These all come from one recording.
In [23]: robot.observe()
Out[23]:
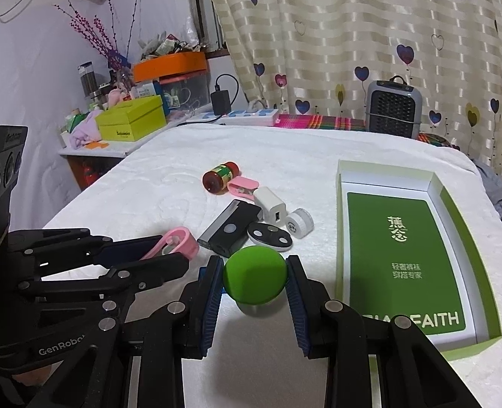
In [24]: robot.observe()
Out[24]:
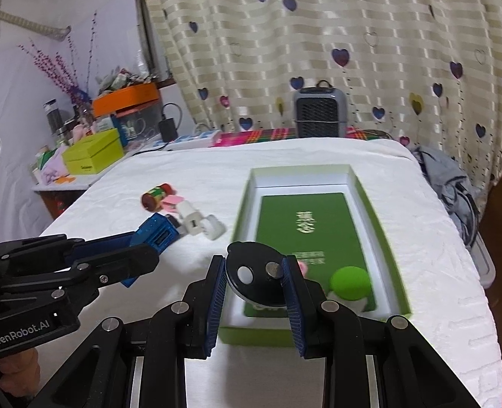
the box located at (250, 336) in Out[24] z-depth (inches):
5.9
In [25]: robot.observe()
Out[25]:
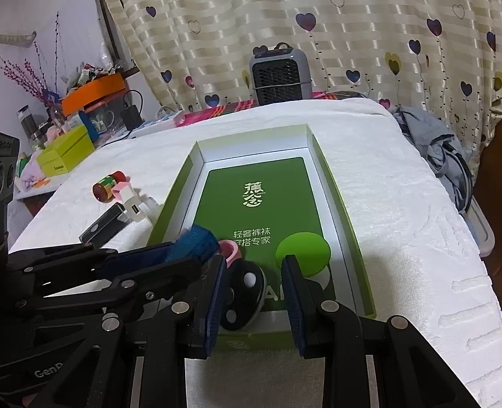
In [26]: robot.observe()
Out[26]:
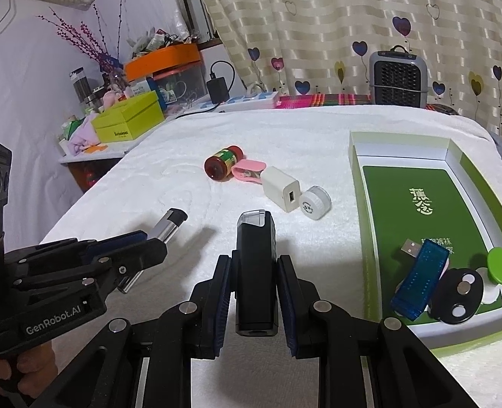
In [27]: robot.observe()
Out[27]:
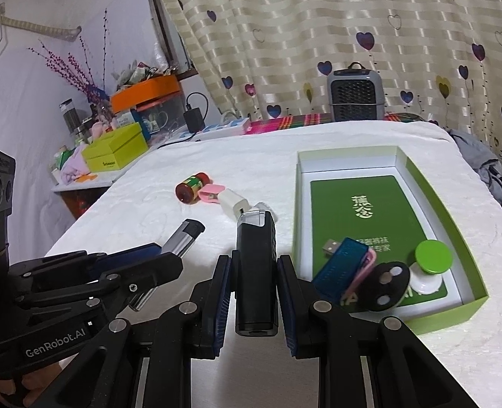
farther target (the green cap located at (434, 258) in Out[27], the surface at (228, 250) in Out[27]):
surface at (228, 250) in Out[27]
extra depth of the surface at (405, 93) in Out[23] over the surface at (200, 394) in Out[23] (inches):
8.0
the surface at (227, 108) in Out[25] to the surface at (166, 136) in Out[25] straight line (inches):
7.9
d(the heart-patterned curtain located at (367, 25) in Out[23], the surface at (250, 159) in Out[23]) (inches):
21.7
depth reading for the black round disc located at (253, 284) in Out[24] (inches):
4.1
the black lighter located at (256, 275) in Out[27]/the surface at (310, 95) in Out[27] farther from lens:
surface at (310, 95) in Out[27]
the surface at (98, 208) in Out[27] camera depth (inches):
16.9
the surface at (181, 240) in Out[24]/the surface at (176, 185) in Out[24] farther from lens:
surface at (176, 185) in Out[24]
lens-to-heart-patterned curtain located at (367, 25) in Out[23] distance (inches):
17.9
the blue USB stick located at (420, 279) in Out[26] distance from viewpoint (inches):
4.2
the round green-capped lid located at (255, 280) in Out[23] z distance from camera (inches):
4.1
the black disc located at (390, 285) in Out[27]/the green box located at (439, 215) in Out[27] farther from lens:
green box
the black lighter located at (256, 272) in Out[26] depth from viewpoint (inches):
4.2
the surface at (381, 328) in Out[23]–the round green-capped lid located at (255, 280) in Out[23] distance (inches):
2.4
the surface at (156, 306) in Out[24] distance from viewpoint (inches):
8.2
